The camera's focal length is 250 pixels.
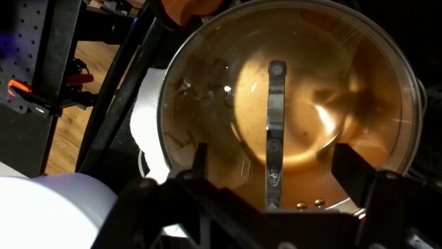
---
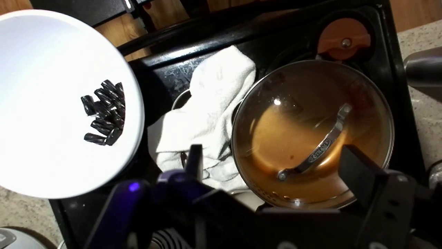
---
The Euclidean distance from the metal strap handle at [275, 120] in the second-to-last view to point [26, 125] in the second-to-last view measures 21 in.
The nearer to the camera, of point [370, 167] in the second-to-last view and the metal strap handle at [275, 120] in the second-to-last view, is point [370, 167] in the second-to-last view.
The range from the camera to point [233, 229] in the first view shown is 3 in.
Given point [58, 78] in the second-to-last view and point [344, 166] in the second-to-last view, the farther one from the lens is point [58, 78] in the second-to-last view.
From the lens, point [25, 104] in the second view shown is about 17 in away.
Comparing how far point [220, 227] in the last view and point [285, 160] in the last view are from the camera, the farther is point [285, 160] in the last view.
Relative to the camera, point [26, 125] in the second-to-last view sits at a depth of 20 in.
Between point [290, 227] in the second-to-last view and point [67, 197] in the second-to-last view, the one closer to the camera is point [290, 227] in the second-to-last view.
